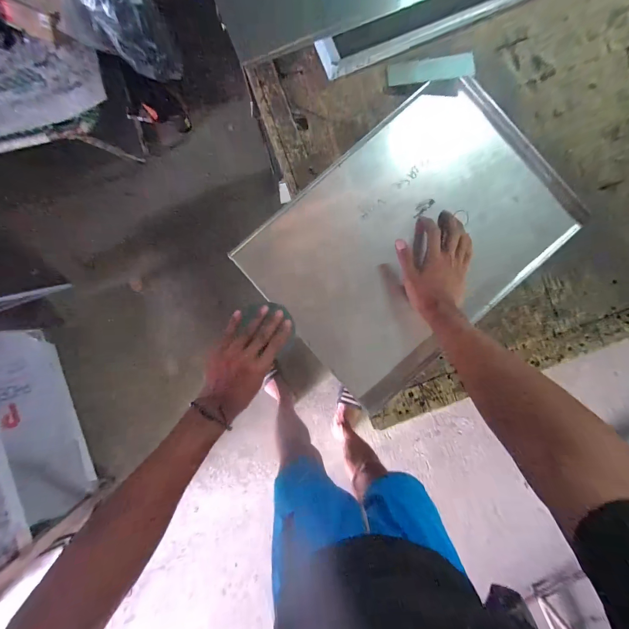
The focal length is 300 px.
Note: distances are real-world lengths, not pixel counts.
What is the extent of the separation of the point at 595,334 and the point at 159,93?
5.325 feet

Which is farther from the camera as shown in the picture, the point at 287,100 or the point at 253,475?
the point at 253,475

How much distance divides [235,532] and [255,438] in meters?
0.415

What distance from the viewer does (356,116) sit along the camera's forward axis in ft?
1.659

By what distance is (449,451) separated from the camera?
126.1cm

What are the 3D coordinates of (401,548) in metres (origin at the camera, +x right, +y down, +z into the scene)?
(0.138, 0.372, 0.472)

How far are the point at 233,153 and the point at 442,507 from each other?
1.850 meters

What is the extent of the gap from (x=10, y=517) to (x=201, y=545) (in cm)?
70.7

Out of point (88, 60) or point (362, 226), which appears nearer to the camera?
point (362, 226)

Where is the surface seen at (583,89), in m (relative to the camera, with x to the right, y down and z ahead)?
(0.468, -0.392, 0.515)

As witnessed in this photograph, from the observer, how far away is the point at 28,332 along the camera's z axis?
113.0 centimetres

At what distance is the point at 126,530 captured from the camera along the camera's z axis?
328 millimetres

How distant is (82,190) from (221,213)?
0.586 metres

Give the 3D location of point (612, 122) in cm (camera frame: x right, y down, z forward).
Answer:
(51.5, -33.2, 51.3)

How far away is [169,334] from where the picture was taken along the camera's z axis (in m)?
1.469

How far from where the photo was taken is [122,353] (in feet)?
4.460

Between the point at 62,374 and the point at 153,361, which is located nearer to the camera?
the point at 62,374

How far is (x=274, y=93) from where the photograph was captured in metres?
0.493

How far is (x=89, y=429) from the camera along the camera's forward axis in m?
1.247

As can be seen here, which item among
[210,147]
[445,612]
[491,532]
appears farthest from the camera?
[210,147]

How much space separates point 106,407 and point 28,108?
1147mm

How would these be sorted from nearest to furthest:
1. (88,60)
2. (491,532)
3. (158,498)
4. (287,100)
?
(158,498) → (287,100) → (88,60) → (491,532)

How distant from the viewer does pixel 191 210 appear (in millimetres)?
1520
